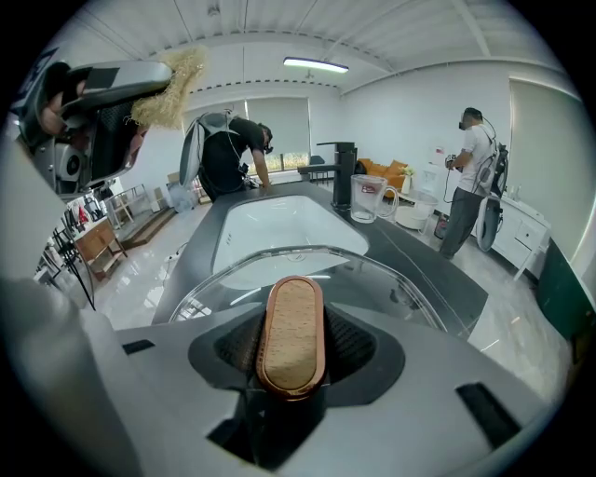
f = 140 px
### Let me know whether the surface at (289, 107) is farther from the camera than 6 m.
No

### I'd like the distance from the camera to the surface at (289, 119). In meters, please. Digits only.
3.2

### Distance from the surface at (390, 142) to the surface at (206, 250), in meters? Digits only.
3.7

